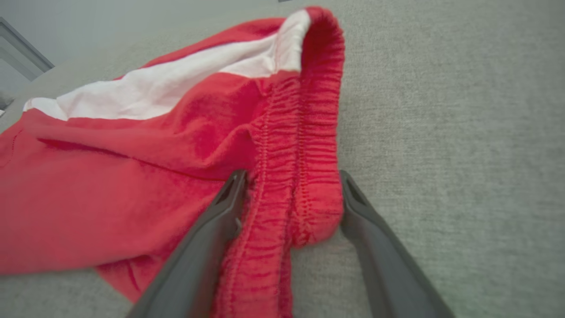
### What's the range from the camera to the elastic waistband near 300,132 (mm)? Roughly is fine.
92 mm

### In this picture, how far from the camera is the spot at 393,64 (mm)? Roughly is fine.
127 mm

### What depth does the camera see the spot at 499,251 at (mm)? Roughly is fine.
69 mm

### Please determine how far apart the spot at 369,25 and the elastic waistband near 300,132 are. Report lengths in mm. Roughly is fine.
124 mm

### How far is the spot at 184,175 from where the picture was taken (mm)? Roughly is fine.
111 mm

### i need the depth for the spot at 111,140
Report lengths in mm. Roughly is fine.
126 mm

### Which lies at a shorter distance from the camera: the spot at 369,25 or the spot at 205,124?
the spot at 205,124

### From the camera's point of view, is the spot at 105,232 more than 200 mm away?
no

